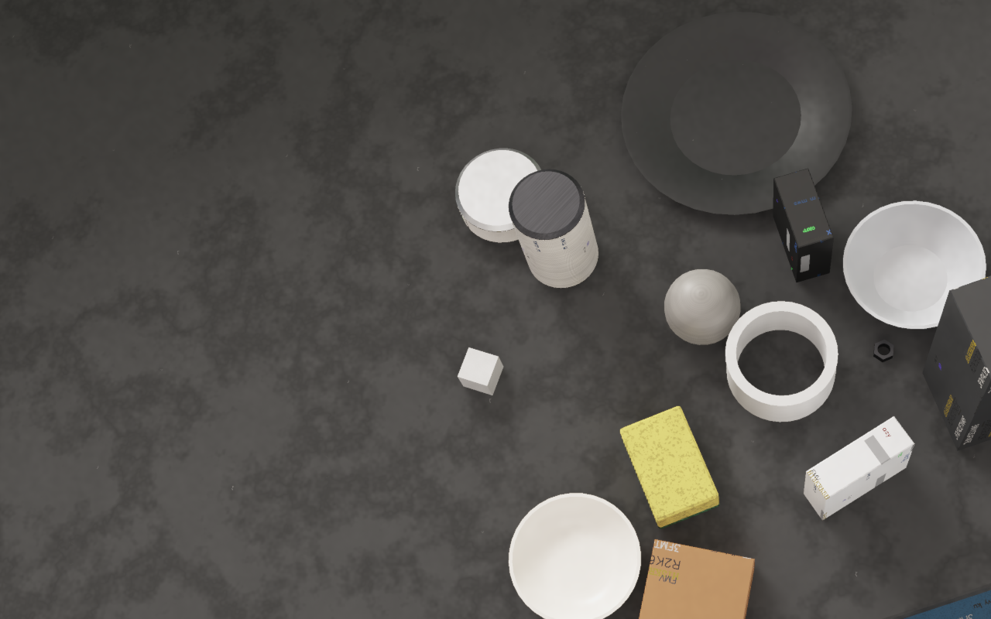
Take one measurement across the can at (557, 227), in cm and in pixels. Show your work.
Actual size ≈ 6.5 cm
Edge pixels: (518, 238), (590, 219)
Size in the image = √((590 − 518)² + (238 − 219)²) = 74 px
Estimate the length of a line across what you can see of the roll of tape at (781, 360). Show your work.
Actual size ≈ 10.3 cm
Edge pixels: (781, 301), (781, 421)
Size in the image = 421 − 301 = 120 px
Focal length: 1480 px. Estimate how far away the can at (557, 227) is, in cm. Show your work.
Depth = focal length × actual size ÷ size in the image = 1480 × 6.5 ÷ 74 = 130.0 cm
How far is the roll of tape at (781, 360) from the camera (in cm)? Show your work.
Depth = focal length × actual size ÷ size in the image = 1480 × 10.3 ÷ 120 = 127.0 cm
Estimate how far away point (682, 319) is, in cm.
127.5
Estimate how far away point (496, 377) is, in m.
1.333
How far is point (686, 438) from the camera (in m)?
1.257
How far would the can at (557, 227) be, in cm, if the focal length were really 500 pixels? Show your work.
Depth = focal length × actual size ÷ size in the image = 500 × 6.5 ÷ 74 = 43.9 cm
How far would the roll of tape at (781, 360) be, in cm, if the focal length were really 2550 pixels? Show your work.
Depth = focal length × actual size ÷ size in the image = 2550 × 10.3 ÷ 120 = 218.9 cm
